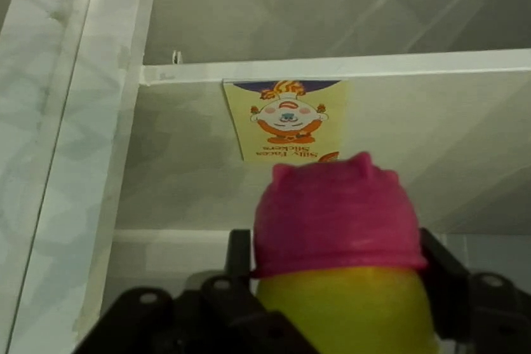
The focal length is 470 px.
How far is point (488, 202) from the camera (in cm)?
59.3
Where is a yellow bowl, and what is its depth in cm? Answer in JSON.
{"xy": [352, 311], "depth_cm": 12.7}
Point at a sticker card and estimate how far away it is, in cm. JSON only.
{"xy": [287, 117], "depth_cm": 43.1}
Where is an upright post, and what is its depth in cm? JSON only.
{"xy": [91, 117], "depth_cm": 35.1}
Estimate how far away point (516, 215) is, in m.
0.627
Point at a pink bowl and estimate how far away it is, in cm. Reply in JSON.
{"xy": [338, 219], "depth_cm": 14.0}
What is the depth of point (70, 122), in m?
0.352
